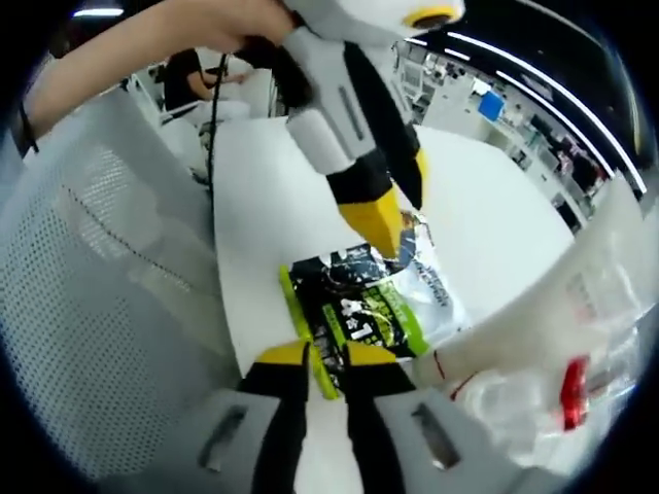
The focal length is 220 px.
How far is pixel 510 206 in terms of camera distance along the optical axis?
0.36m

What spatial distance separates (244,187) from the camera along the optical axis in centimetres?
23.7

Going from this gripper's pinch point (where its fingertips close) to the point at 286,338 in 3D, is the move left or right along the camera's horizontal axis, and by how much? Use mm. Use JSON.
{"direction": "left", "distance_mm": 42}

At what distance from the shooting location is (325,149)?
0.252 feet

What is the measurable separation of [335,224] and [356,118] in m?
0.15

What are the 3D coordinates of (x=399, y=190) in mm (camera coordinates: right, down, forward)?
(99, -76, 284)

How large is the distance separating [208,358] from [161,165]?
0.573 ft

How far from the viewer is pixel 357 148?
0.263ft

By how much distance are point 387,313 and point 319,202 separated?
14.0 centimetres

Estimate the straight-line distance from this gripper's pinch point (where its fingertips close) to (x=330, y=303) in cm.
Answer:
4.3

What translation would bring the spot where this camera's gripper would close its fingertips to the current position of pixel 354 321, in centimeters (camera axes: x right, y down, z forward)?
(1.0, 0.4, 3.4)

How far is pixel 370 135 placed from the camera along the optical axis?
84 millimetres

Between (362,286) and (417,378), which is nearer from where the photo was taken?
(417,378)

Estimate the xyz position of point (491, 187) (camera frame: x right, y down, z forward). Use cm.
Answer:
(38.1, -13.5, 38.4)

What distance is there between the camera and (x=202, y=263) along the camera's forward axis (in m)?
0.18

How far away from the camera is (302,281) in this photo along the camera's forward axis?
0.582ft

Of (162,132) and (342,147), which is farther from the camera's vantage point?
(162,132)

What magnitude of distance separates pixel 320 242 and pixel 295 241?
0.03 metres

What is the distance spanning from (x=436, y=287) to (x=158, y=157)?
297 mm

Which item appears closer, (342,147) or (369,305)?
(342,147)

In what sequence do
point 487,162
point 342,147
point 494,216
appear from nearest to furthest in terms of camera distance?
1. point 342,147
2. point 494,216
3. point 487,162

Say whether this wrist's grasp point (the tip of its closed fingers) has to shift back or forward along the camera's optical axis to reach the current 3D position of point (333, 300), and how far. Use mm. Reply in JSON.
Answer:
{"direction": "forward", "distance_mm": 43}

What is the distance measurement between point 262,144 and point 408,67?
341.9 cm

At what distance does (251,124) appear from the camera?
345mm

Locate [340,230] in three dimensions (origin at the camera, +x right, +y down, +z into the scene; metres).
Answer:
(0.013, -0.016, 0.221)

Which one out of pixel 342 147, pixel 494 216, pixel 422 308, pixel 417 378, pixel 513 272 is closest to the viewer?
pixel 342 147

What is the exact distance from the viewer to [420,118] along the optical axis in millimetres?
2592
